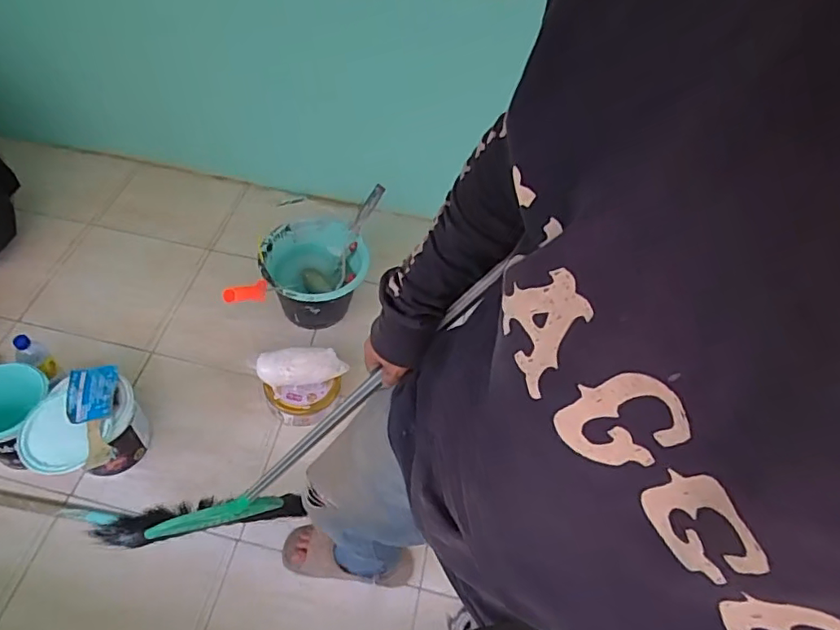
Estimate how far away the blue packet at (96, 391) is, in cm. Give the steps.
Edge pixels: (92, 367), (92, 420)
True size ≈ 10.9 cm
Size in pixels = 420 − 367 = 53 px
Focal length ≈ 560 px
Depth = focal length × true size / size in pixels = 560 × 10.9 / 53 = 115.2 cm
